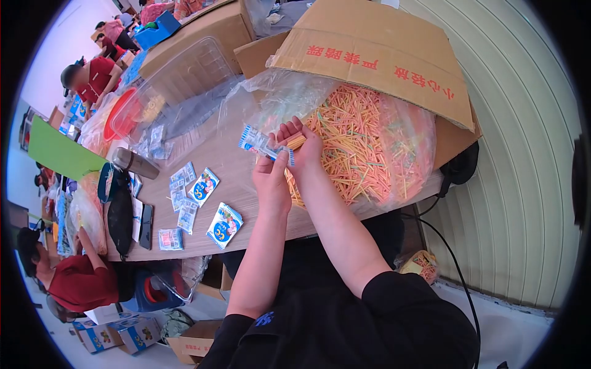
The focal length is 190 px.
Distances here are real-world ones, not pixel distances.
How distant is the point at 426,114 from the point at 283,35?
1.202 feet

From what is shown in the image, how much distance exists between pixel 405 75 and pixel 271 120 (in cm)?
35.7

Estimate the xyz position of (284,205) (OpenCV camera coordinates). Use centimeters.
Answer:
(-2.3, 4.3, 34.9)

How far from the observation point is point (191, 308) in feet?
3.143

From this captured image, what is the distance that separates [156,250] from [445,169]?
0.948 metres

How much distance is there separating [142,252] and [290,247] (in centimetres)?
54.3

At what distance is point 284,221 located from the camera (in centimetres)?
35.6

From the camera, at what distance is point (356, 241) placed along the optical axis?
1.070 ft

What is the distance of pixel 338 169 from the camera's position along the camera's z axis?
1.524ft

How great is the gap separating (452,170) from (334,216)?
1.340ft

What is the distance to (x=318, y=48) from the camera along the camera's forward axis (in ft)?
0.919

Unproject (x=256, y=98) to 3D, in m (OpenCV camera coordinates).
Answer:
(-0.106, -0.220, 0.454)

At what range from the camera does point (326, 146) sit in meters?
0.471

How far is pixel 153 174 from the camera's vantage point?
54.3 cm

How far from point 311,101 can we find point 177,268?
1017mm

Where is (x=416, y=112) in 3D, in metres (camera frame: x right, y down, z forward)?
(0.283, -0.167, 0.363)

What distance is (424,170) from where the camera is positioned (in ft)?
1.382

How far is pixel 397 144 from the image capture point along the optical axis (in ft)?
1.452
